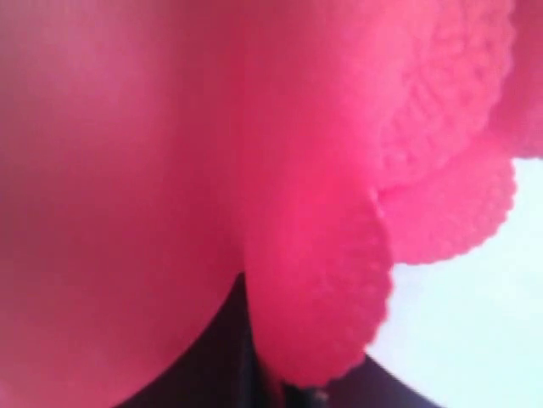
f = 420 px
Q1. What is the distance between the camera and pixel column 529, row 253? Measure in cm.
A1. ~10.9cm.

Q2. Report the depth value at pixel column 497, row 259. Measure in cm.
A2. ~11.2cm.

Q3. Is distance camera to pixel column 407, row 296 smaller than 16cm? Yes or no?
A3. Yes.

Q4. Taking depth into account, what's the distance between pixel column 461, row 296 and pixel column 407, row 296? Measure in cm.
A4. ~1.4cm.

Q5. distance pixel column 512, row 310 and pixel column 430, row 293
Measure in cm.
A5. ~2.2cm.

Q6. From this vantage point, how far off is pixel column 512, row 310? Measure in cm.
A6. ~11.6cm.

